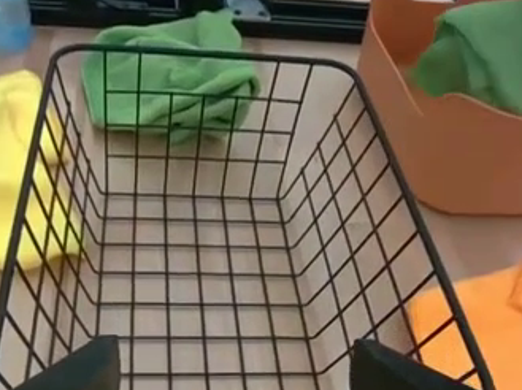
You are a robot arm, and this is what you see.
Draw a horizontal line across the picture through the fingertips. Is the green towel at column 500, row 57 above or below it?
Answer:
In the picture, the green towel at column 500, row 57 is above the fingertips.
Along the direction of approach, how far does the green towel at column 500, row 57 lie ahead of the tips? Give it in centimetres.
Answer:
I'd say 32.7 centimetres.
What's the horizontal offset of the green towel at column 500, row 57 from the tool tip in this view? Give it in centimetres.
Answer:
That's 22.5 centimetres right.
